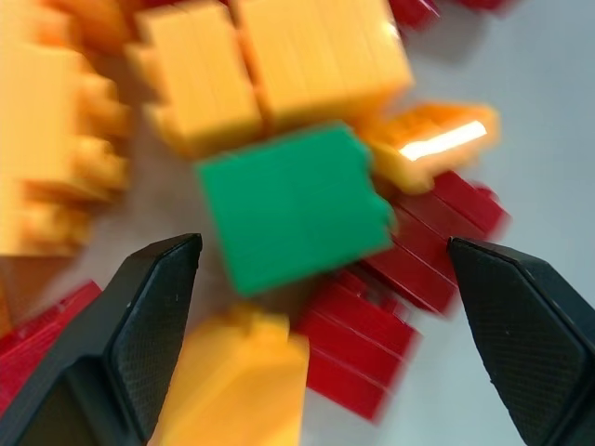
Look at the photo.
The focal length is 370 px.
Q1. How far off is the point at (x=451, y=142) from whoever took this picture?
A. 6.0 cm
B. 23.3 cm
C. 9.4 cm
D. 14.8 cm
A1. C

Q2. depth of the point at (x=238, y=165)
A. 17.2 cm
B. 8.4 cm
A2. B

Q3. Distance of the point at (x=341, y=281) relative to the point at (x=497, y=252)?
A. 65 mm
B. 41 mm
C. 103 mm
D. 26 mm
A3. B

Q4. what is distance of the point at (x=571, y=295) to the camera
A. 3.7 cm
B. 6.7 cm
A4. B

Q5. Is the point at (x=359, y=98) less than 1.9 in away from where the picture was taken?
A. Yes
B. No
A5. B

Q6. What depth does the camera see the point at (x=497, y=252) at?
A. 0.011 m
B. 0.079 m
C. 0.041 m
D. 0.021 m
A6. B

